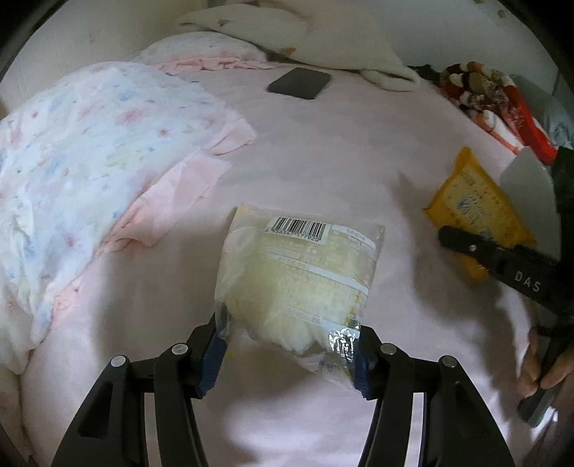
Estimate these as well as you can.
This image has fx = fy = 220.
**Question:** Where in the image do you see a pink bed sheet, and how far from the camera (in inches)?
**Answer:** [323, 151], 8.8 inches

